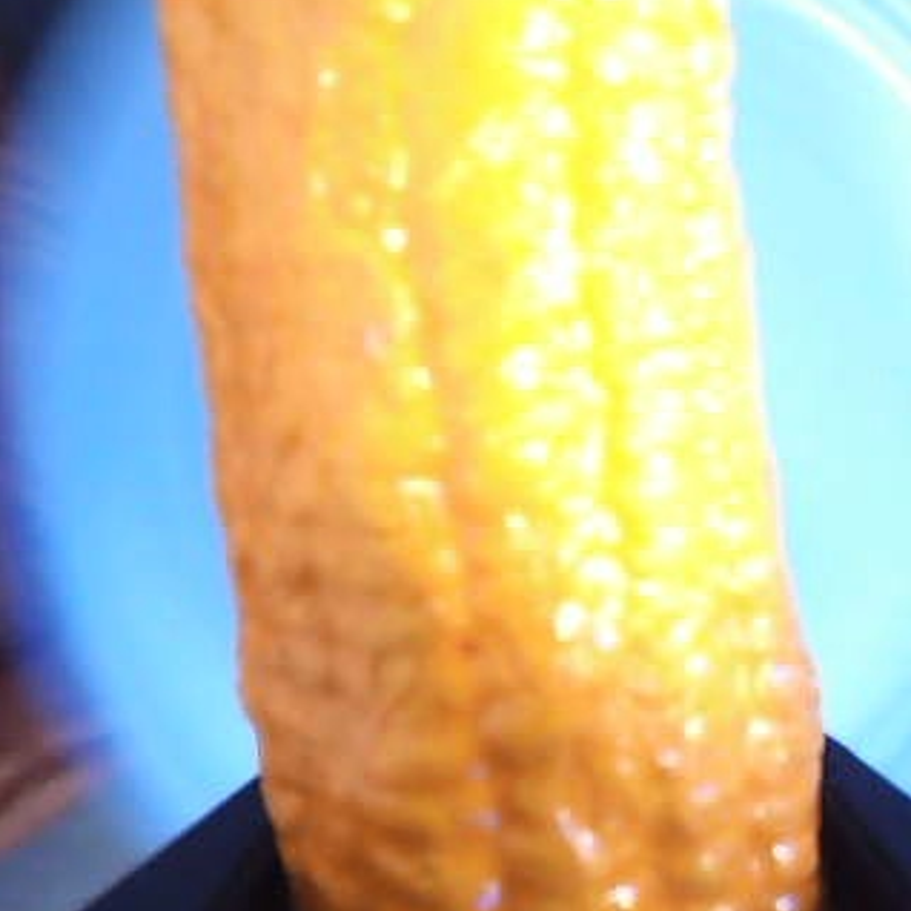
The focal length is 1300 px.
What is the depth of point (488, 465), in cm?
8.3
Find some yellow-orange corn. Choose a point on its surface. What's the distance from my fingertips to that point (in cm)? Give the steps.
Where the fingertips would meet: at (579, 772), depth ≈ 12.3 cm
Yellow-orange corn: at (531, 680), depth ≈ 8.4 cm
Ahead = object depth − fingertip depth = 8.4 − 12.3 = -3.9 cm
Right of the fingertips ≈ -0.3 cm
Down from the fingertips ≈ -1.5 cm
Straight-line distance = √(ahead² + right² + down²) = √((-3.9)² + (-0.3)² + (-1.5)²) = 4.2 cm
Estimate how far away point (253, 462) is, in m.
0.088
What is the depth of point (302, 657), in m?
0.088
